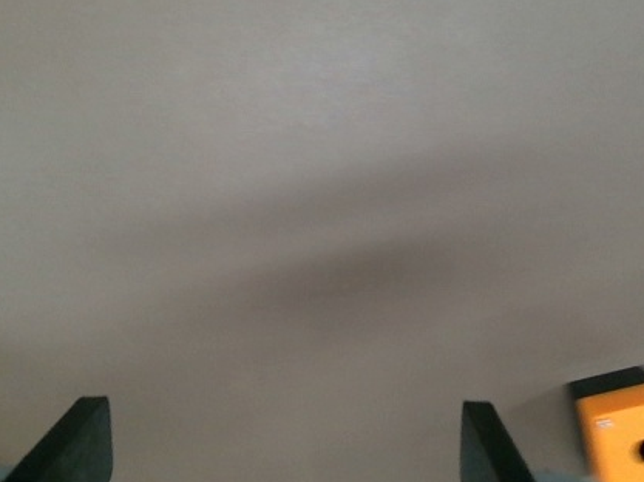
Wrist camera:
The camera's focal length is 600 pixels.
Tell me the distance between the camera and point 456,44. Tell me briefly.
=> Approximately 48.1 cm.
Would you say point 518,363 sits under 81 cm away from the camera? Answer yes or no.
=> yes
How far off is point 385,244 from whoever took this picture? Tell me briefly.
=> About 51.9 cm.
How distant is point 385,244 from point 175,74? Tell me briefly.
=> Straight line: 22.9 cm.
Where along the depth axis is point 456,105, counting from the camera? Answer in a sentence.
=> The camera is 49.2 cm from point 456,105.
Please compute the straight-line distance between point 44,349 and point 518,363. Tell me briefly.
=> Roughly 42.7 cm.
Can you estimate how far point 423,170 is from point 456,44? Tell me briefly.
=> 10.8 cm
Distance of point 44,349 from the lens? Tell me briefly.
=> Approximately 55.1 cm.
